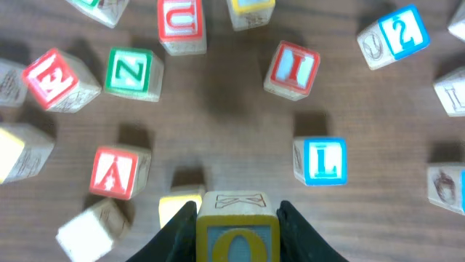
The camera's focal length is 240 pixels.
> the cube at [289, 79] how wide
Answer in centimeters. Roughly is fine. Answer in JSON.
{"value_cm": 3}
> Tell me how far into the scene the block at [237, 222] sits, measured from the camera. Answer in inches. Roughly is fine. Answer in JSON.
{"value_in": 3}
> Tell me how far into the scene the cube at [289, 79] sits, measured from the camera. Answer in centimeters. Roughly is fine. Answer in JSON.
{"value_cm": 16}
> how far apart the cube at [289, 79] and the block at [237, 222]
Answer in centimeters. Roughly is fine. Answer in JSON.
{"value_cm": 11}
